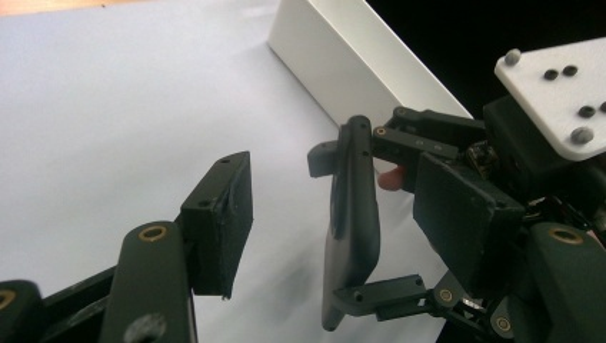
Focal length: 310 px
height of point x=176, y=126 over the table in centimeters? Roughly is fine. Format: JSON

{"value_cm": 0}

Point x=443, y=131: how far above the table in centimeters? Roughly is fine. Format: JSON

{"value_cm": 17}

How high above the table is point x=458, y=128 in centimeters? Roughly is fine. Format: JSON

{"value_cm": 18}

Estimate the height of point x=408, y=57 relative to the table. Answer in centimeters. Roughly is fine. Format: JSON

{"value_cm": 9}

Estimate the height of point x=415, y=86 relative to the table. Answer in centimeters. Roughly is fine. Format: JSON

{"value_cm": 7}

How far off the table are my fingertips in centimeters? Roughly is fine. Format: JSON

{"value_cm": 19}

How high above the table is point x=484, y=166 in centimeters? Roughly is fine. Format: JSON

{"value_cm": 19}

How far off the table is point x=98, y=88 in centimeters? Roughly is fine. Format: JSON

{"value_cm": 0}

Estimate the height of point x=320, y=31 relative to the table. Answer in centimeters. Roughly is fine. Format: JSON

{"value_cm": 8}

